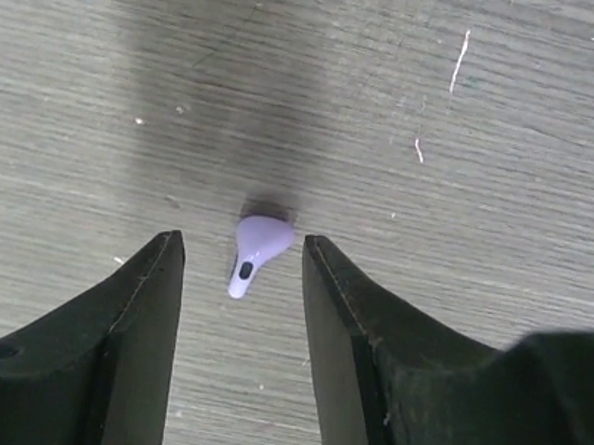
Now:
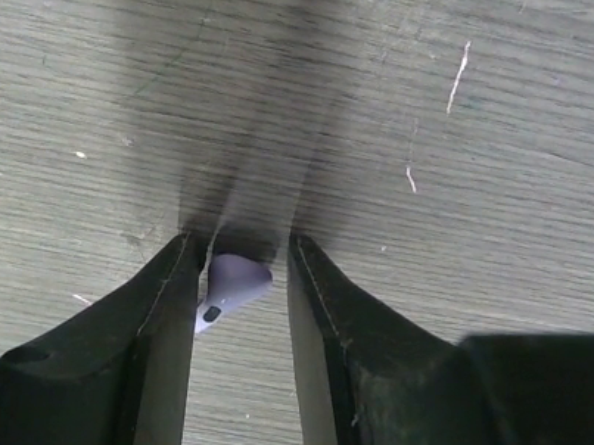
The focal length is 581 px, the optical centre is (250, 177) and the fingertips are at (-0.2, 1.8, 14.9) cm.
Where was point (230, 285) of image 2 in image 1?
[259, 245]
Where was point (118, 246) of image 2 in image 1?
[160, 209]
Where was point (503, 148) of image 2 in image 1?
[495, 123]
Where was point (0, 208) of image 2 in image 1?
[61, 170]
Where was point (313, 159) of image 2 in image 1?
[337, 130]
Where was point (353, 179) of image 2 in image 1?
[369, 148]
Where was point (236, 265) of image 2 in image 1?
[265, 226]
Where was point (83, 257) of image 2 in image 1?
[128, 219]
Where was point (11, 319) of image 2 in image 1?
[52, 282]
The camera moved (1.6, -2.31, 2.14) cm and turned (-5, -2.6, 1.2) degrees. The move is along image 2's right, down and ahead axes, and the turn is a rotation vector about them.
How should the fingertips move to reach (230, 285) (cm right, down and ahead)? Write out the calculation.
In image 1: (259, 245)
Lens distortion: small
Without the rotation = (259, 245) rotated by (5, 2.6, -1.2) degrees = (286, 194)
Parallax in y = 194 − 285 = -91 px
Pixels from centre = 194 − 177 = 17 px
Depth = (focal length × move down − pixels from centre × move ahead) / parallax = (581 × (-2.31) − 17 × 2.14) / (-91) = (-1342.11 − 36.38) / (-91) = -1378.49 / (-91) = 15.1 cm
Right of the camera = (x − centre x) × depth / focal length = (230 − 250) × 15.1 / 581 = -0.5 cm
Down from the camera = (y − centre y) × depth / focal length = (285 − 177) × 15.1 / 581 = 2.8 cm
Offset = (right, down, depth) − fingertips = (-0.5, 2.8, 15.1) − (-0.2, 1.8, 14.9) = (-0.3, 1.0, 0.2) cm
If I closed now, would that point be between the fingertips? yes
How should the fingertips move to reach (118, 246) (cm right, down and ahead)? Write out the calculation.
In image 1: (160, 209)
Lens distortion: small
Without the rotation = (160, 209) rotated by (5, 2.6, -1.2) degrees = (187, 160)
Parallax in y = 160 − 246 = -86 px
Pixels from centre = 160 − 177 = -17 px
Depth = (focal length × move down − pixels from centre × move ahead) / parallax = (581 × (-2.31) − (-17) × 2.14) / (-86) = (-1342.11 − (-36.38)) / (-86) = -1305.73 / (-86) = 15.2 cm
Right of the camera = (x − centre x) × depth / focal length = (118 − 250) × 15.2 / 581 = -3.5 cm
Down from the camera = (y − centre y) × depth / focal length = (246 − 177) × 15.2 / 581 = 1.8 cm
Offset = (right, down, depth) − fingertips = (-3.5, 1.8, 15.2) − (-0.2, 1.8, 14.9) = (-3.3, 0.0, 0.3) cm
If I closed now, would that point be between the fingertips? maybe
